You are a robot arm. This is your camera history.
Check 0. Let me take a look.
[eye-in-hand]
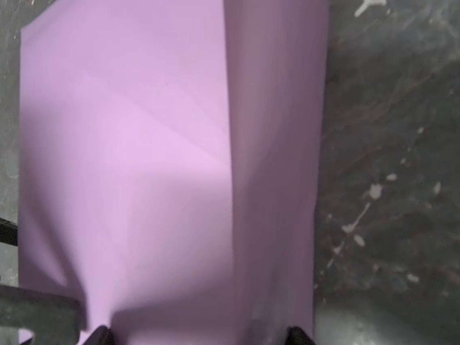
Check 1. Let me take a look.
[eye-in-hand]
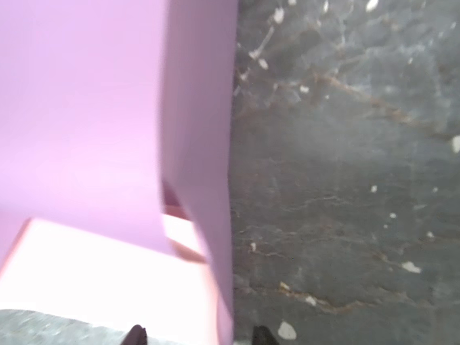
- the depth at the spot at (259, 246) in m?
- Roughly 0.124 metres from the viewpoint.
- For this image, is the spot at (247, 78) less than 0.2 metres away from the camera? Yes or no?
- Yes
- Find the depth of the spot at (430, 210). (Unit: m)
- I'd estimate 0.114 metres.
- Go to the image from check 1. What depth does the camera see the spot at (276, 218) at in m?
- Roughly 0.124 metres from the viewpoint.
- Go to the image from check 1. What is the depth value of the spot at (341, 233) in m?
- About 0.119 metres from the camera.
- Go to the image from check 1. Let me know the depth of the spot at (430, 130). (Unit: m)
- It's about 0.115 metres away.
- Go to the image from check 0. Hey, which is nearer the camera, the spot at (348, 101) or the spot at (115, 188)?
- It looks like the spot at (115, 188) is nearer.
